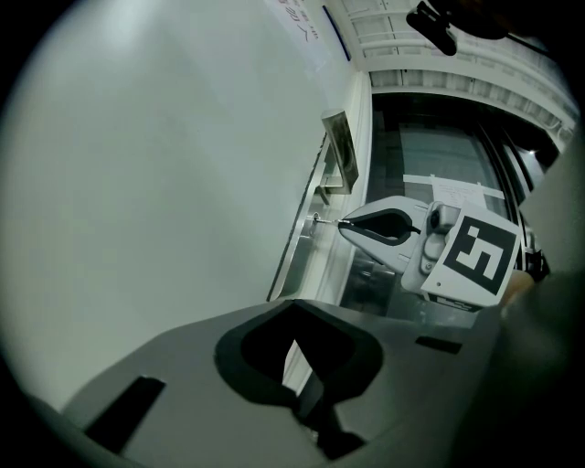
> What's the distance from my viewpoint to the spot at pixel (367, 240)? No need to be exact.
16 cm
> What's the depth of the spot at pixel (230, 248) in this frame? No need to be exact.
12 cm
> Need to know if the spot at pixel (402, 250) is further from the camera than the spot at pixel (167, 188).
yes
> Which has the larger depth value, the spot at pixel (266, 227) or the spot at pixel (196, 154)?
the spot at pixel (266, 227)
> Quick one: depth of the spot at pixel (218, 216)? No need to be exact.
11 cm
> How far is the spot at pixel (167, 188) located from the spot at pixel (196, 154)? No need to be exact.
3 cm
